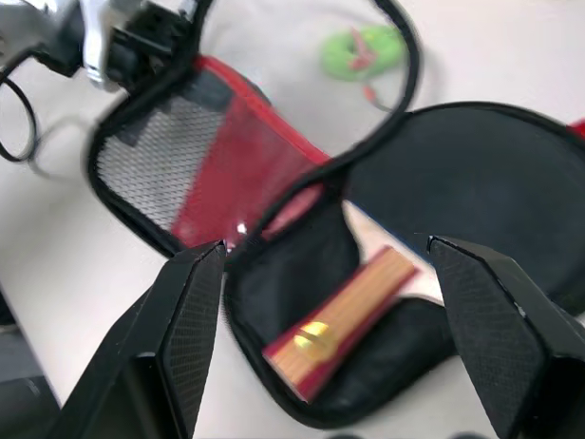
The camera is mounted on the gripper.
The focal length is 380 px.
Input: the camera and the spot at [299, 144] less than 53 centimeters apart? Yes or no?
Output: Yes.
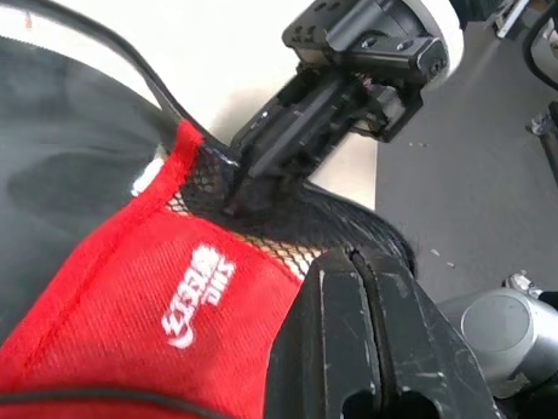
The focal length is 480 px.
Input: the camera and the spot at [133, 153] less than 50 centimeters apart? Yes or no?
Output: Yes.
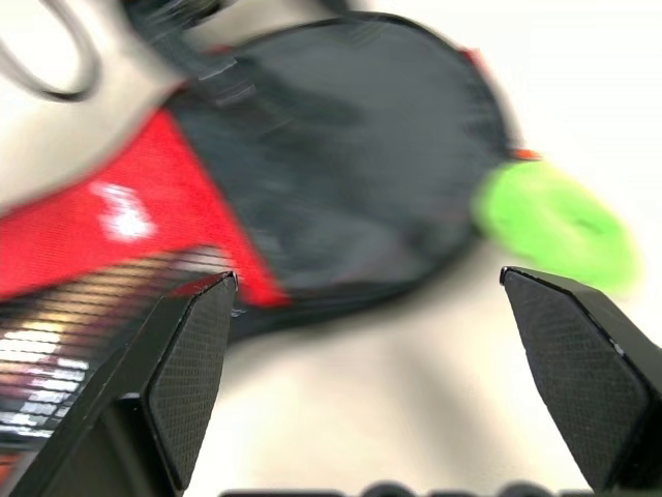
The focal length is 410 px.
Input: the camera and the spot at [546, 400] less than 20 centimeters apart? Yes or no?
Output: Yes.
